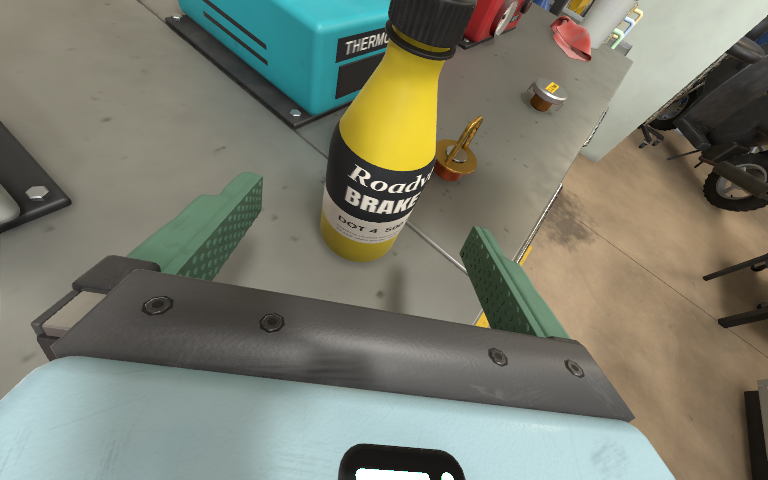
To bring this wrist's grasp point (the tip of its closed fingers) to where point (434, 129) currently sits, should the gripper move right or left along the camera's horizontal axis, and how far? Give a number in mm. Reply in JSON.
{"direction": "right", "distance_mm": 35}

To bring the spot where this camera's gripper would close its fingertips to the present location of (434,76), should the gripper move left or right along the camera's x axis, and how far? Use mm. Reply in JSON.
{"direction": "right", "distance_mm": 31}

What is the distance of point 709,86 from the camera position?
7.671ft

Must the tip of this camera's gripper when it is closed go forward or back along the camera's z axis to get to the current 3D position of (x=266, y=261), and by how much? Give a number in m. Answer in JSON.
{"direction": "forward", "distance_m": 0.072}

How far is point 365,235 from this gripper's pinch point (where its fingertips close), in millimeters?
53

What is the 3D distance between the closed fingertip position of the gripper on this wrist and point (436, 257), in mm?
132

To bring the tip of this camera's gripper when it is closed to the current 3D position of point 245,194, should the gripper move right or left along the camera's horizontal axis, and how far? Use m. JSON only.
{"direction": "left", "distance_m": 0.051}

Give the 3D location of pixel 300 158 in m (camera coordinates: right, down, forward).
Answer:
(-0.085, -0.083, 0.290)

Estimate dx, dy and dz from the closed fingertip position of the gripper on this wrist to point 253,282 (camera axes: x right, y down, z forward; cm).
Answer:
(-9.0, 4.4, 6.0)

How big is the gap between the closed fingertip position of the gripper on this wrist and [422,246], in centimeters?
12.8

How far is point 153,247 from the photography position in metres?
0.081

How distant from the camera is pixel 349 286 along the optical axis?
0.756 ft

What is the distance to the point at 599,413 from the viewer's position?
60mm

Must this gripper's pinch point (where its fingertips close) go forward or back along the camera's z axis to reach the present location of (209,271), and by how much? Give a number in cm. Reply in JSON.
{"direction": "back", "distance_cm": 5.4}

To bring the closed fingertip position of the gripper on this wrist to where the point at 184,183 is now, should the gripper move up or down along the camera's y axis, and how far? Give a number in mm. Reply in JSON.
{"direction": "up", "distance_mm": 36}

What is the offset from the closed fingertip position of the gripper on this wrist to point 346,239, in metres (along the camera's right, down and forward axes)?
(-0.021, 0.011, 0.062)

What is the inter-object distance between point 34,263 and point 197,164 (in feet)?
0.406

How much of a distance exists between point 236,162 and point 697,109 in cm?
371.7

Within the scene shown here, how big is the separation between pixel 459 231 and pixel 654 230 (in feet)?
7.903

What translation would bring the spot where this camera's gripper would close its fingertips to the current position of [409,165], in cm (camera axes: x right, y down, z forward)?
(2.1, -3.0, 0.6)
